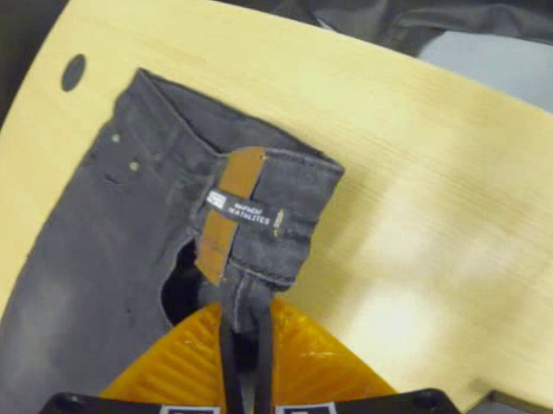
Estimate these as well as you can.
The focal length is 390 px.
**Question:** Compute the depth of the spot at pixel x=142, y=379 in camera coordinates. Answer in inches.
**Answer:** about 3.6 inches

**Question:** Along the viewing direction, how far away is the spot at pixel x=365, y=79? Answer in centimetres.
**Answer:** about 24.4 centimetres

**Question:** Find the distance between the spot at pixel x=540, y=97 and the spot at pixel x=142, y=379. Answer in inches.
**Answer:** about 40.4 inches

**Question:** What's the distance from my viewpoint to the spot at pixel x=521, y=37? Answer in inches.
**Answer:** about 29.8 inches

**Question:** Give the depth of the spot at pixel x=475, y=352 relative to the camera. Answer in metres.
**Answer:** about 0.204 metres

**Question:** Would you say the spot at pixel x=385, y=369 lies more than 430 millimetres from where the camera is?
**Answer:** no

